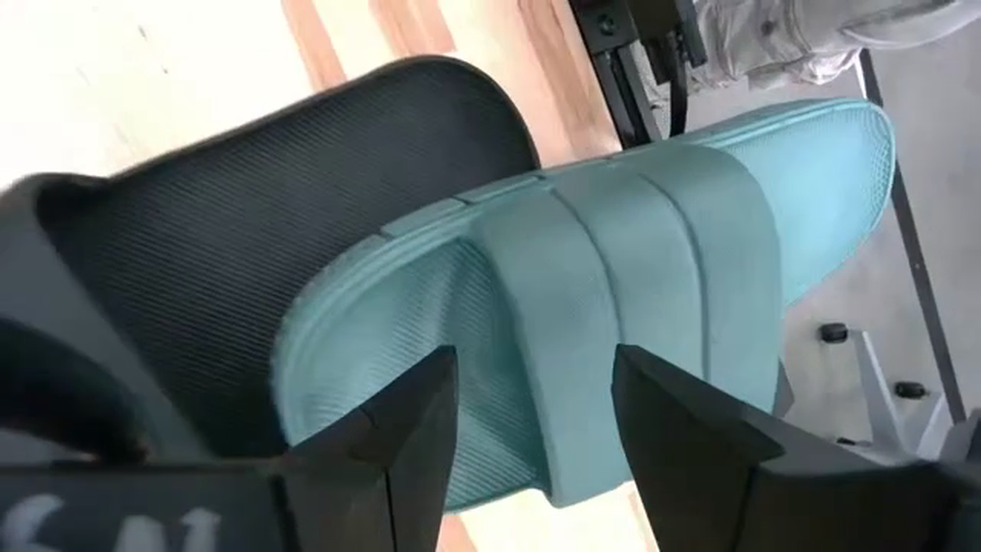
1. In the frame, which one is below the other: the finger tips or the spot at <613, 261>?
the finger tips
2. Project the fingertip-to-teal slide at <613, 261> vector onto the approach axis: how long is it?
~2.3 centimeters
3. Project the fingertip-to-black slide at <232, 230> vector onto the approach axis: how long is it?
~3.2 centimeters
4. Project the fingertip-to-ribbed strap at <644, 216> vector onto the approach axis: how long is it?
~3.0 centimeters
